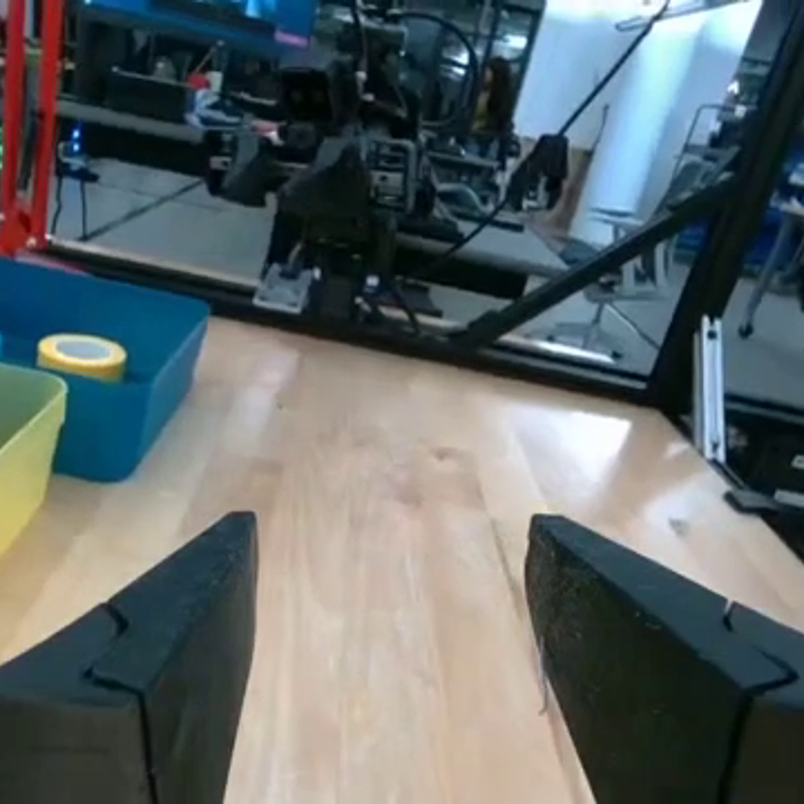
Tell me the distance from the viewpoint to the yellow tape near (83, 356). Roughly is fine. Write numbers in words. Fifty-one centimetres.
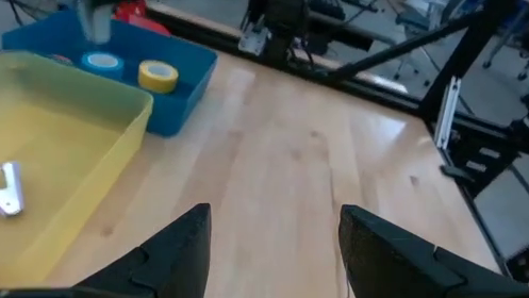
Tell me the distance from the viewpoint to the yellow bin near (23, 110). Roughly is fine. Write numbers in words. Forty-three centimetres.
